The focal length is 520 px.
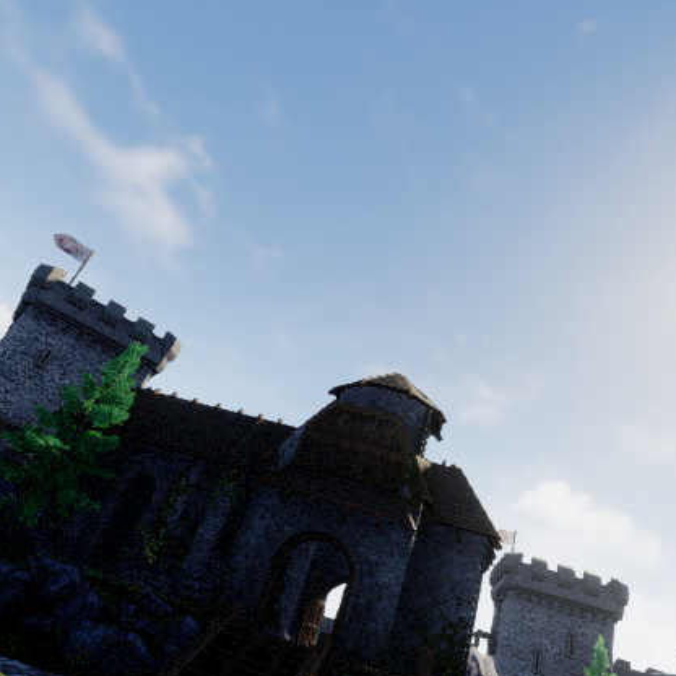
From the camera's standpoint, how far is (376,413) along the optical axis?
852 inches

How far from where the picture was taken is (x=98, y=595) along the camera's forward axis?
15.1m

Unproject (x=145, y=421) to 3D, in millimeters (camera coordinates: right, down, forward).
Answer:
(-9354, 4378, 26594)

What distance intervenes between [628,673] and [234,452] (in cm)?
4578

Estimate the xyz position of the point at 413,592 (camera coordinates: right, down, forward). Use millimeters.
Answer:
(3124, 10469, 20349)

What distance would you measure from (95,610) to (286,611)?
12.8m

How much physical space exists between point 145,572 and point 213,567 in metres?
2.84

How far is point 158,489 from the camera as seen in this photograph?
24.3 meters

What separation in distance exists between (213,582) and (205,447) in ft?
19.9

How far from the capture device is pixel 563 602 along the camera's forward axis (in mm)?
46241

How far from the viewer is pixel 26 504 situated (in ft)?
68.2

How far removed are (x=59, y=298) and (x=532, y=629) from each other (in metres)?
49.7

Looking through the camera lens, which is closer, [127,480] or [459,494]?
[459,494]

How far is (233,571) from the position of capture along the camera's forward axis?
18.9 metres

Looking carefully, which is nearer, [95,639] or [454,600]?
[95,639]

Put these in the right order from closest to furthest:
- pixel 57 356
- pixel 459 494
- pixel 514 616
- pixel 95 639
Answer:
pixel 95 639 → pixel 459 494 → pixel 57 356 → pixel 514 616

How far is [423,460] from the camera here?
80.3 ft

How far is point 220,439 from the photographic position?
2557 centimetres

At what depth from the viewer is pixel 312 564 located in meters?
29.0

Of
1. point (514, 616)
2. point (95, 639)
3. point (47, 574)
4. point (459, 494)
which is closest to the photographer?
point (95, 639)

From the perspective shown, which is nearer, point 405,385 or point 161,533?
point 161,533

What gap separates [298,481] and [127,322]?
97.8 feet

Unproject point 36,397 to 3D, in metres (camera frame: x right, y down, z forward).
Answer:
(-21.60, 4.68, 39.95)
